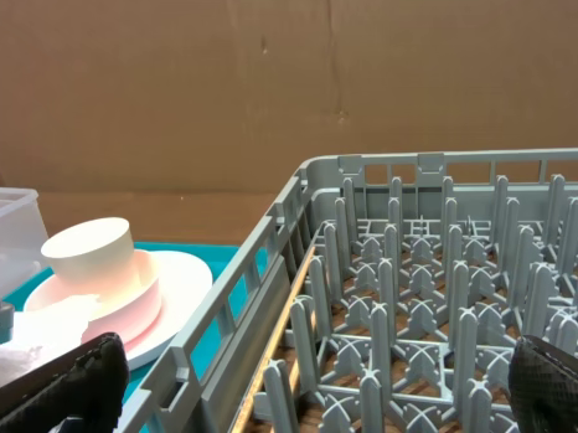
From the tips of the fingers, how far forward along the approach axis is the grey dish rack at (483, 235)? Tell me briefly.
That'd be 13.5 inches.
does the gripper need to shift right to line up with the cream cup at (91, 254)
No.
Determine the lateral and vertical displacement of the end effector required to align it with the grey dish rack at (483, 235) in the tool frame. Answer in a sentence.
It's 7.5 inches to the right and 6.0 inches down in the gripper's frame.
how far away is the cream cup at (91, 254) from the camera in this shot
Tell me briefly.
13.8 inches from the camera.
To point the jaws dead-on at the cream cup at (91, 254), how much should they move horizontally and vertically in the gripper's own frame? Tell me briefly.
Shift 7.8 inches to the left and 4.4 inches down.
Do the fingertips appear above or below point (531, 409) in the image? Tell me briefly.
In the image, the fingertips are above point (531, 409).
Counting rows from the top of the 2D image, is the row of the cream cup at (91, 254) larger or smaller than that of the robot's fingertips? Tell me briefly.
The row number is smaller for the cream cup at (91, 254).
